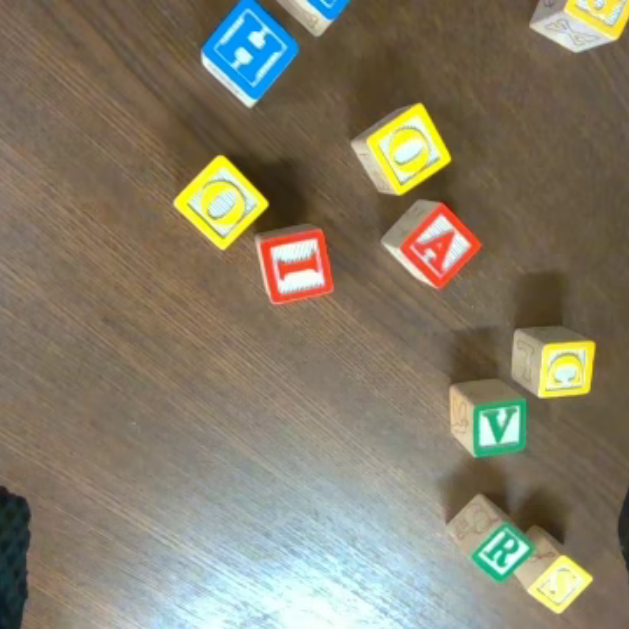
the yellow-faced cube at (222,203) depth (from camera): 248 millimetres
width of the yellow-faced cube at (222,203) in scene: 31 millimetres
